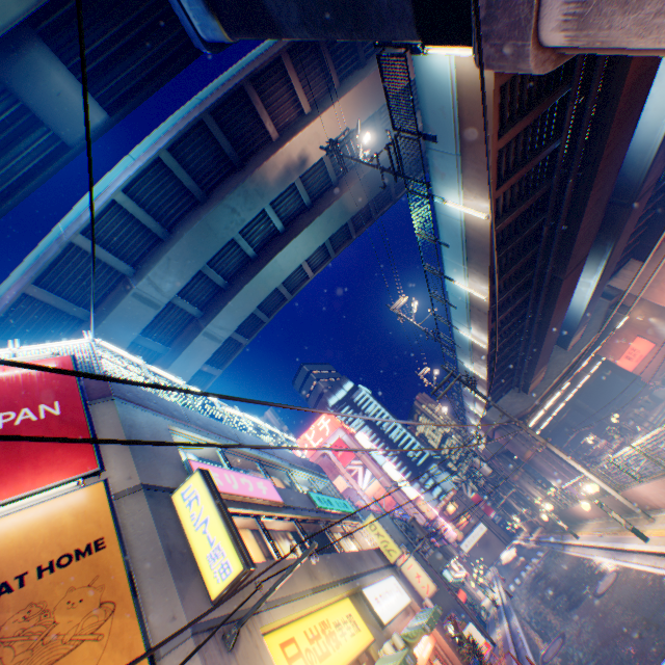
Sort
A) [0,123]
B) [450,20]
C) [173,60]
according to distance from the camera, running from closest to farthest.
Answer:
1. [450,20]
2. [0,123]
3. [173,60]

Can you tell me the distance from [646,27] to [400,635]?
55.5 ft

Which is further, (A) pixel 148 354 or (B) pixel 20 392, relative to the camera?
(A) pixel 148 354

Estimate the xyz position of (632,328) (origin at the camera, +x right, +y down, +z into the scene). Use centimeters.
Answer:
(2936, -36, 3256)

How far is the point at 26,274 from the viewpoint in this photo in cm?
1752

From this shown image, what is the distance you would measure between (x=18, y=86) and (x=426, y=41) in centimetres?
1710

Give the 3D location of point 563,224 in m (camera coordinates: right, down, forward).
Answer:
(9.59, -4.46, 13.79)

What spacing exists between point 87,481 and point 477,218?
13748mm

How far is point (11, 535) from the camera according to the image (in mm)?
5820

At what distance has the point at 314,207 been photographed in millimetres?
24938

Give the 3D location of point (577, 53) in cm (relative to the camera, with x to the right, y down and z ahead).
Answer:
(461, -526, 627)

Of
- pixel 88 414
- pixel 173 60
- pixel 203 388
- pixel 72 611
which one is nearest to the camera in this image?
pixel 72 611

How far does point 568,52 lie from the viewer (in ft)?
20.8

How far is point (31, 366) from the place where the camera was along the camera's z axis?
2.10 meters

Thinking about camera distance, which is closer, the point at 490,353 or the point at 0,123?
the point at 0,123

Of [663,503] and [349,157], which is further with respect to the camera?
[349,157]

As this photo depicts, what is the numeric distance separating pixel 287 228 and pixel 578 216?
1784cm

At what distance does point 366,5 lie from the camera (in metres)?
8.35

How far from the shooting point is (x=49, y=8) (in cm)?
1369

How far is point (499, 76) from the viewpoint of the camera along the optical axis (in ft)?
26.8

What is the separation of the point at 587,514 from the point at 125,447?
26106 mm

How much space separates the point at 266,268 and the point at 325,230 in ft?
18.0

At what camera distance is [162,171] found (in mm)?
18219
